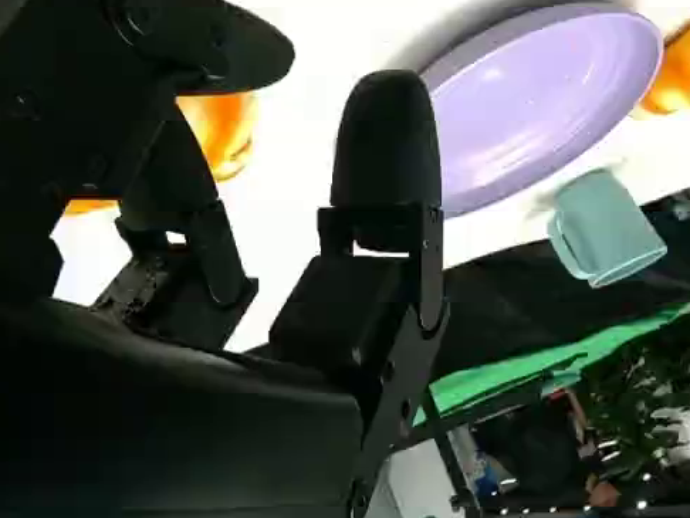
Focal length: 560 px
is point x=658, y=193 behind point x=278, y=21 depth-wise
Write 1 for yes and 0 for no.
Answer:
1
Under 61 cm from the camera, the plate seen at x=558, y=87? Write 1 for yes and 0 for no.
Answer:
1
